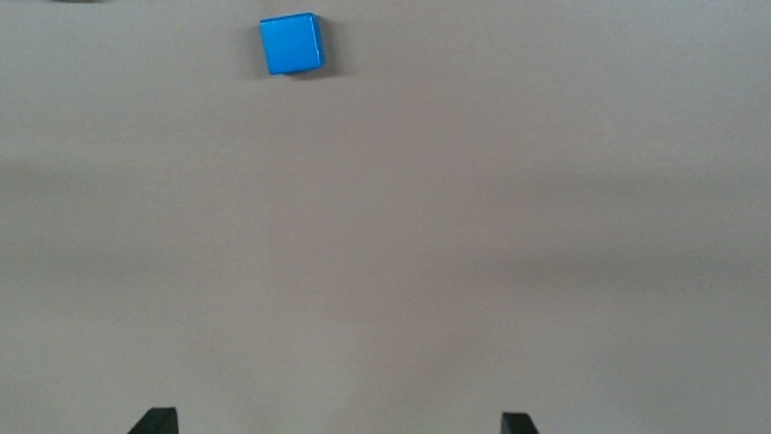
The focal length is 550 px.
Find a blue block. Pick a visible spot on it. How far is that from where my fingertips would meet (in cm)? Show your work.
Where the fingertips would meet: at (345, 424), depth ≈ 16.4 cm
Blue block: at (291, 37), depth ≈ 50.4 cm
Ahead = object depth - fingertip depth = 50.4 - 16.4 = 34.0 cm
Right of the fingertips ≈ -7.3 cm
Down from the fingertips ≈ -23.2 cm
Distance = √(ahead² + right² + down²) = √(34.0² + (-7.3)² + (-23.2)²) = 41.8 cm
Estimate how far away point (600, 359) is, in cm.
66.5
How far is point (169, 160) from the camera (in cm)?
58.1
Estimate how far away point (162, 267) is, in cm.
61.8
